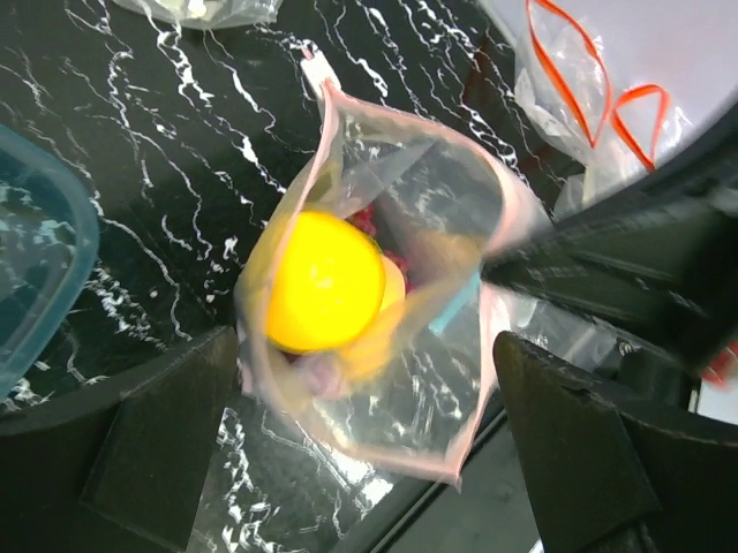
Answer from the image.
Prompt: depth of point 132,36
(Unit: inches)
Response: 17.3in

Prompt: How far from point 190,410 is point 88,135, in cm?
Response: 40.5cm

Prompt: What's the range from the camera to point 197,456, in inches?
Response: 4.6in

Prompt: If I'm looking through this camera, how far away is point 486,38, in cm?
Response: 58.4cm

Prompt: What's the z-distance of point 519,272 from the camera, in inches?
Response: 7.2in

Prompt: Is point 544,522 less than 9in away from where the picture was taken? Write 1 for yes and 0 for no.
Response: 1

